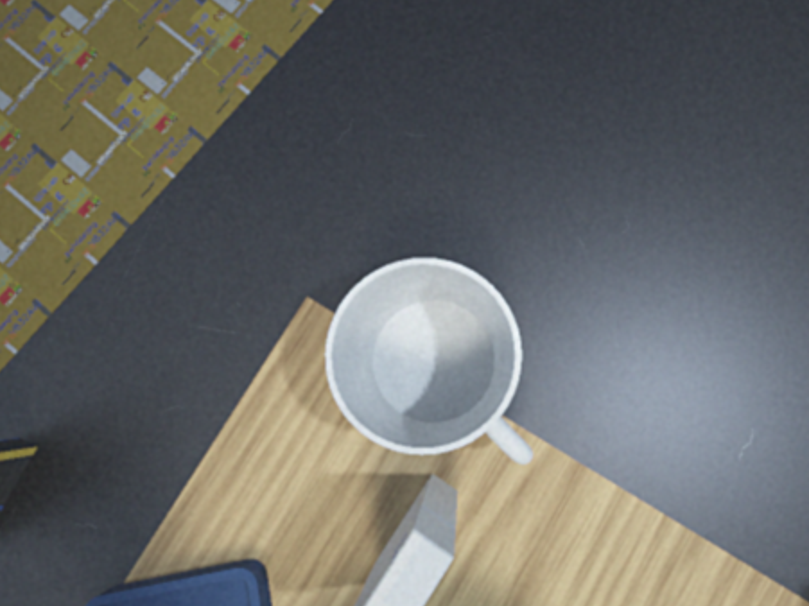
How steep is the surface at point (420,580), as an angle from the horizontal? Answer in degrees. 0 deg.
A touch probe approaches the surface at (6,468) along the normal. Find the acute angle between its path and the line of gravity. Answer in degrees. 90 deg.
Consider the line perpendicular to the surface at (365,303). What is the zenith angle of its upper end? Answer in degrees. 88 deg.
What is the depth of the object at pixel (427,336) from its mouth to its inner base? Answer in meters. 0.074 m.
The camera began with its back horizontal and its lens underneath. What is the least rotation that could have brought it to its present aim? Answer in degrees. 11 deg.
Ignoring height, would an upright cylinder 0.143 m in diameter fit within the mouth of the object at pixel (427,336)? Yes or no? No.
